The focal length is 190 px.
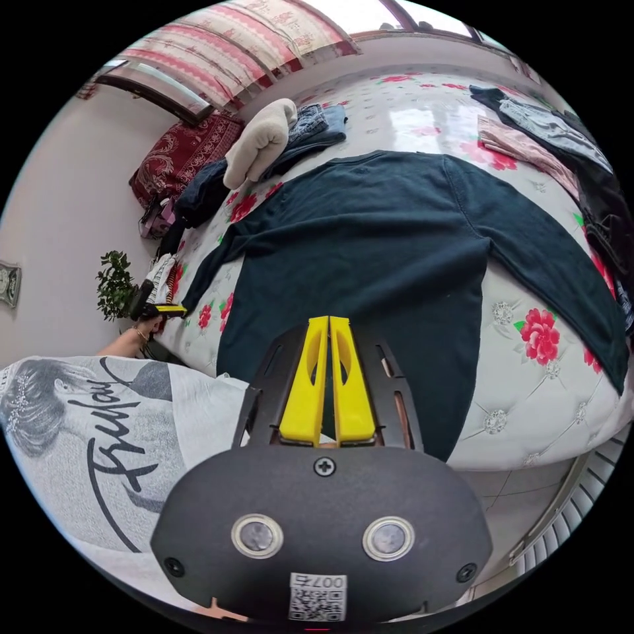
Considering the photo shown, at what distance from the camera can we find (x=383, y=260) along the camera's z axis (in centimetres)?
31.0

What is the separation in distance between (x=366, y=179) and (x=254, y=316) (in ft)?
1.445

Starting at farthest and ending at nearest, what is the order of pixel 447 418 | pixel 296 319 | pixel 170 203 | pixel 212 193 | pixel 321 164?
pixel 170 203 → pixel 212 193 → pixel 321 164 → pixel 296 319 → pixel 447 418

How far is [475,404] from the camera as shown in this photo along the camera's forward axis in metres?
0.196

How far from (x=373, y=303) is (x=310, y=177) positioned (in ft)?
1.537

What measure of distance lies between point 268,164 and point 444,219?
65.8cm

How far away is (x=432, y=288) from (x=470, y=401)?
18.2cm

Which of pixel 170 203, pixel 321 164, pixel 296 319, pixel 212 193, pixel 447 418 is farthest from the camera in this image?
pixel 170 203

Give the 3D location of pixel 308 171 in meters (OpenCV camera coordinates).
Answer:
(-0.026, -0.488, 0.479)

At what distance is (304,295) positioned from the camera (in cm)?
38.0

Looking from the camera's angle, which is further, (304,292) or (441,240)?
(304,292)

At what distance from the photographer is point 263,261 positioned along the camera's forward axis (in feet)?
1.540

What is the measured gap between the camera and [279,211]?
0.500 meters

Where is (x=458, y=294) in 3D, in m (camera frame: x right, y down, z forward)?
(0.219, -0.046, 0.237)

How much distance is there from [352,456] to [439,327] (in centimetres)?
26.7

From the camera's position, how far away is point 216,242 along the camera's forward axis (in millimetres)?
696

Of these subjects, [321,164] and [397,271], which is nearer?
[397,271]

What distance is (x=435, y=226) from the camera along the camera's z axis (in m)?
0.268

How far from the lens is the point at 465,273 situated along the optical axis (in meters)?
0.228

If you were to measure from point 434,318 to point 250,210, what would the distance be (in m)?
0.710

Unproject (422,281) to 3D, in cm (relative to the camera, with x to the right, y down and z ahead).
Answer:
(16.8, -6.8, 26.3)

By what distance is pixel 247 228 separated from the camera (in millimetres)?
536

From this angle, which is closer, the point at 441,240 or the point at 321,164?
the point at 441,240
